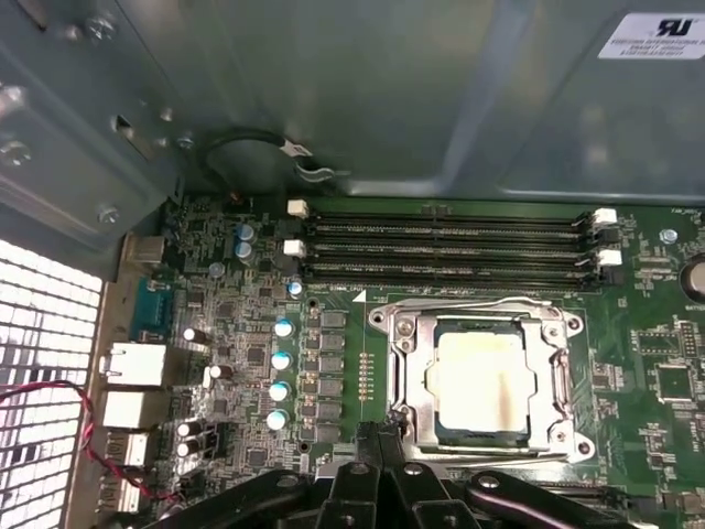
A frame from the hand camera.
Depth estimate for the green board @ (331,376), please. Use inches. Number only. 8.1
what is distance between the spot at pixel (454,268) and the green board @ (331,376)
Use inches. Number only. 3.2
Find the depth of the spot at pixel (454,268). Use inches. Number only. 8.6
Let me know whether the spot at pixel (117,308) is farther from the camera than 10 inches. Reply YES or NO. NO
